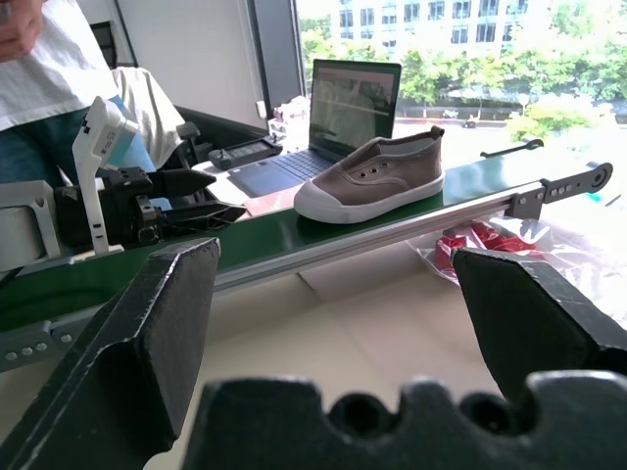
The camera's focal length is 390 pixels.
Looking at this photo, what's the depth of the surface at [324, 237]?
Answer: 36.3 cm.
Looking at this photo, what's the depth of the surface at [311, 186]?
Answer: 38.1 cm.
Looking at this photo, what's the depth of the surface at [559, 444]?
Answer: 4.3 cm.
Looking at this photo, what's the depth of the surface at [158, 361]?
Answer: 6.2 cm.
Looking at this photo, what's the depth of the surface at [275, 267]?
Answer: 34.1 cm.
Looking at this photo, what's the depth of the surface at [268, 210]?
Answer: 57.0 cm.
